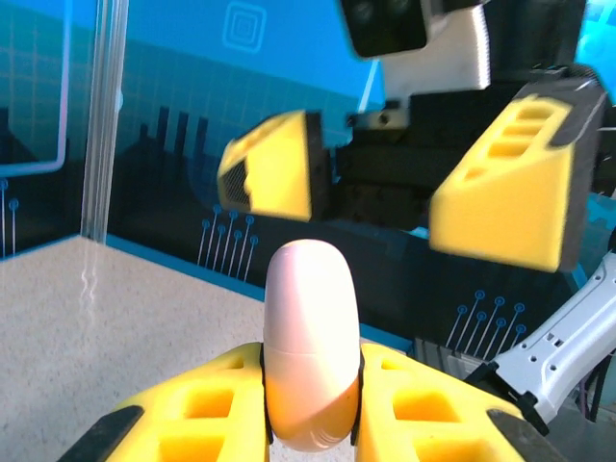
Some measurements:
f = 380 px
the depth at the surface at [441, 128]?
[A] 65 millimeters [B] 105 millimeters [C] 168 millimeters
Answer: C
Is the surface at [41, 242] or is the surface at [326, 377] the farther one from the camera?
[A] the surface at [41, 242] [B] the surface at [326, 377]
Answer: A
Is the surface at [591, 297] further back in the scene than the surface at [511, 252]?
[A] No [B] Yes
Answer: B
